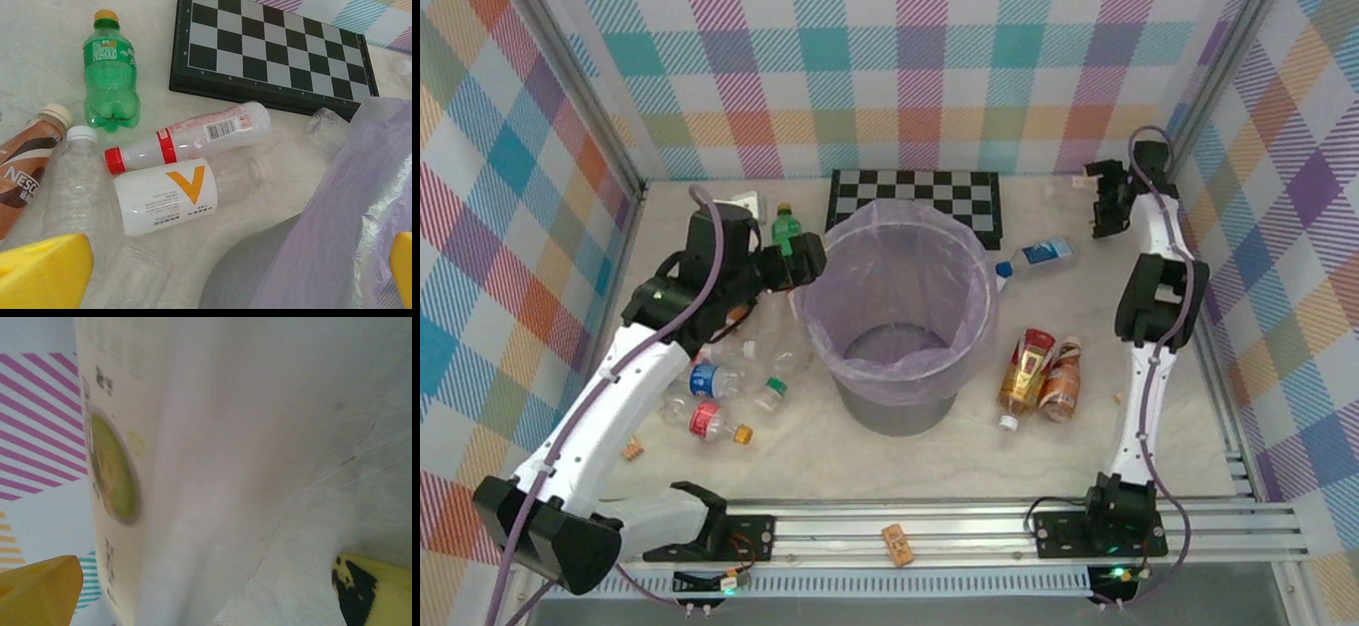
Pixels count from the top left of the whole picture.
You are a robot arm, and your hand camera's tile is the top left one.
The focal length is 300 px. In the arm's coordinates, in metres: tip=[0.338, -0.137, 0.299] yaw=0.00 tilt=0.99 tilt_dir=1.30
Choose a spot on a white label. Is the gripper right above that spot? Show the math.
White label: at (163, 198)
Spot straight below the gripper: (143, 279)
Offset right in the image ~ 0.003 m
Offset up in the image ~ 0.072 m
Image right, in the arm's axes = (cos(yaw), sin(yaw)) = (cos(0.00), sin(0.00)) = (1.000, 0.000)
Image up, in the arm's axes = (-sin(yaw), cos(yaw)) = (0.000, 1.000)
Move = offset right * image right + offset up * image up = 0.003 * (1.000, 0.000) + 0.072 * (0.000, 1.000) = (0.003, 0.072) m
Target = tip + move = (0.338, -0.137) + (0.003, 0.072) = (0.341, -0.065) m
Length of the move = sqrt(0.003**2 + 0.072**2) = 0.072 m
Lined up (within 0.02 m)? 0.072 >= 0.02, so no
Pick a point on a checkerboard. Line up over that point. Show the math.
Checkerboard: at (273, 53)
Spot straight below the gripper: (143, 279)
Offset right in the image ~ 0.150 m
Offset up in the image ~ 0.324 m
Image right, in the arm's axes = (cos(yaw), sin(yaw)) = (cos(0.00), sin(0.00)) = (1.000, 0.000)
Image up, in the arm's axes = (-sin(yaw), cos(yaw)) = (0.000, 1.000)
Move = offset right * image right + offset up * image up = 0.150 * (1.000, 0.000) + 0.324 * (0.000, 1.000) = (0.150, 0.324) m
Target = tip + move = (0.338, -0.137) + (0.150, 0.324) = (0.488, 0.187) m
Length of the move = sqrt(0.150**2 + 0.324**2) = 0.357 m
Lined up already (within 0.02 m)? 0.357 >= 0.02, so no
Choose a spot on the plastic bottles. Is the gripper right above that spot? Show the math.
Plastic bottles: at (190, 136)
Spot straight below the gripper: (143, 279)
Offset right in the image ~ 0.028 m
Offset up in the image ~ 0.152 m
Image right, in the arm's axes = (cos(yaw), sin(yaw)) = (cos(0.00), sin(0.00)) = (1.000, 0.000)
Image up, in the arm's axes = (-sin(yaw), cos(yaw)) = (0.000, 1.000)
Move = offset right * image right + offset up * image up = 0.028 * (1.000, 0.000) + 0.152 * (0.000, 1.000) = (0.028, 0.152) m
Target = tip + move = (0.338, -0.137) + (0.028, 0.152) = (0.366, 0.015) m
Length of the move = sqrt(0.028**2 + 0.152**2) = 0.155 m
Lined up (within 0.02 m)? 0.155 >= 0.02, so no
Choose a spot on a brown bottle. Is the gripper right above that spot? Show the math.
Brown bottle: at (22, 170)
Spot straight below the gripper: (143, 279)
Offset right in the image ~ -0.127 m
Offset up in the image ~ 0.090 m
Image right, in the arm's axes = (cos(yaw), sin(yaw)) = (cos(0.00), sin(0.00)) = (1.000, 0.000)
Image up, in the arm's axes = (-sin(yaw), cos(yaw)) = (0.000, 1.000)
Move = offset right * image right + offset up * image up = -0.127 * (1.000, 0.000) + 0.090 * (0.000, 1.000) = (-0.127, 0.090) m
Target = tip + move = (0.338, -0.137) + (-0.127, 0.090) = (0.211, -0.047) m
Length of the move = sqrt((-0.127)**2 + 0.090**2) = 0.156 m
Lined up (within 0.02 m)? 0.156 >= 0.02, so no
